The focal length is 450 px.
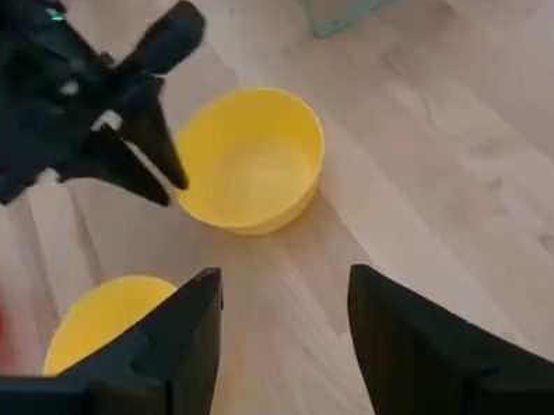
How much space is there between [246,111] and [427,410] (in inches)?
12.39

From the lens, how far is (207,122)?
0.359m

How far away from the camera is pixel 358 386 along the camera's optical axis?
0.956ft

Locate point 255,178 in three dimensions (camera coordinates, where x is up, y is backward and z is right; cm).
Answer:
(2.4, -36.9, -1.9)

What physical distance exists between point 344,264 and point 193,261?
4.61 inches

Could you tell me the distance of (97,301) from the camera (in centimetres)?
31.3

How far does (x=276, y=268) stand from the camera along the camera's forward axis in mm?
338

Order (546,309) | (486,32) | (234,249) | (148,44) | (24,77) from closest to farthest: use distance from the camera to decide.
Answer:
(24,77)
(148,44)
(546,309)
(234,249)
(486,32)

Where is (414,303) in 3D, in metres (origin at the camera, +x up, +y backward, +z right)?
(-0.018, -0.086, 0.025)

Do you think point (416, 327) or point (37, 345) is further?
point (37, 345)

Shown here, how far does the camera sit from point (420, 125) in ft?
1.193

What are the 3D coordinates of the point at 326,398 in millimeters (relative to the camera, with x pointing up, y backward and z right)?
(-122, -292, 31)

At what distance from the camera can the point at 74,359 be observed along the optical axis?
30.9 centimetres

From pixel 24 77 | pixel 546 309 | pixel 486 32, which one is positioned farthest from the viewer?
pixel 486 32

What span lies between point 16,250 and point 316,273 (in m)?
0.280

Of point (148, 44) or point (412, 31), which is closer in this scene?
point (148, 44)

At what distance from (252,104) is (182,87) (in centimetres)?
11.6

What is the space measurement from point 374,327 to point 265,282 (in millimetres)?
249

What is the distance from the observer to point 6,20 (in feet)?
0.739

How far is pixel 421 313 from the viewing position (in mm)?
80

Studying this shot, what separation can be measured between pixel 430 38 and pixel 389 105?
76 millimetres

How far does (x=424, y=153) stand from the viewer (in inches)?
13.88

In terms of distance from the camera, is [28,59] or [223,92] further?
[223,92]
